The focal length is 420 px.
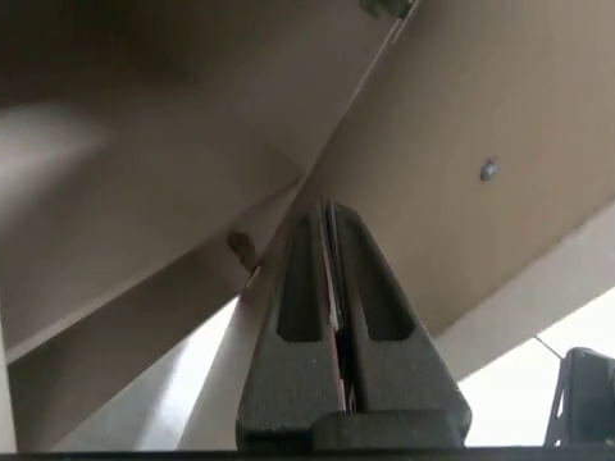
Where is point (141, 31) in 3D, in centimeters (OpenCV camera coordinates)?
(-22.6, -27.2, 56.1)

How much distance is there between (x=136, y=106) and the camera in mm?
487

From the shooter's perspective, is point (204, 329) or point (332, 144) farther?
point (204, 329)

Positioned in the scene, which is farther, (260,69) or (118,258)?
(260,69)

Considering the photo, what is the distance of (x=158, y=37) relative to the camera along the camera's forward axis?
1.819 feet

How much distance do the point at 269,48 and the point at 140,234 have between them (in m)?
0.26

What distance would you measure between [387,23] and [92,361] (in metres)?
0.55

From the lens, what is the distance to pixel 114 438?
1.993 ft

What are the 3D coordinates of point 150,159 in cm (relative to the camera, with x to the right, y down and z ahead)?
(-16.7, -7.6, 44.0)

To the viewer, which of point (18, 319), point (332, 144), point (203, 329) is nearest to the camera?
point (18, 319)

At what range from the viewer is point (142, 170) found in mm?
425

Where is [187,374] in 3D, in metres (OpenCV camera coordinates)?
(-0.209, 0.252, 0.717)

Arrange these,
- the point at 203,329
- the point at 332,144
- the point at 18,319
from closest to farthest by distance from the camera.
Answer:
the point at 18,319 → the point at 332,144 → the point at 203,329

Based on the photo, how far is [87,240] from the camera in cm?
34.6

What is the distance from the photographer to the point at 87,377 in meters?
0.53

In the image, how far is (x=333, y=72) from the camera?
0.46 meters

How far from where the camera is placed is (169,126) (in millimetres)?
489

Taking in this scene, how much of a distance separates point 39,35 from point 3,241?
325 millimetres

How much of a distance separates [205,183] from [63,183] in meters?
0.14

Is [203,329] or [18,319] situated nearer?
[18,319]

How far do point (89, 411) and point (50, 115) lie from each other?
0.36 metres

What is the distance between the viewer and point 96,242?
0.35m

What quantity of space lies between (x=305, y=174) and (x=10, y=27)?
39.4 cm
